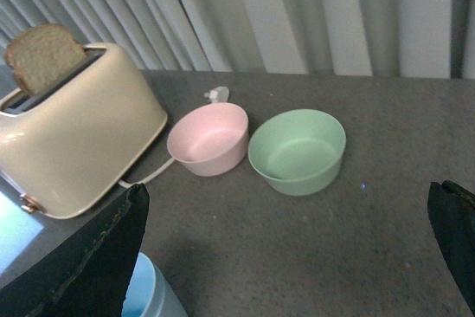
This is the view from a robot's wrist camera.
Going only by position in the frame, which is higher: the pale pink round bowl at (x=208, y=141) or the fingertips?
the pale pink round bowl at (x=208, y=141)
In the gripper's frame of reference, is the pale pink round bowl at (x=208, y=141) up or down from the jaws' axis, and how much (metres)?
down 0.232 metres
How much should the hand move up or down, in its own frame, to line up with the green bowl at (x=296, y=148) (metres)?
down 0.206 metres
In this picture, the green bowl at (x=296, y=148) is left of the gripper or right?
right
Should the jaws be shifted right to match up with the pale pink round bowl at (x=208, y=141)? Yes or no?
no
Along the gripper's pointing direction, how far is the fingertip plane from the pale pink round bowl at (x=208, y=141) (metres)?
~0.359 metres
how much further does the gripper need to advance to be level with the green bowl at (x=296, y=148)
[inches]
~12.0 inches
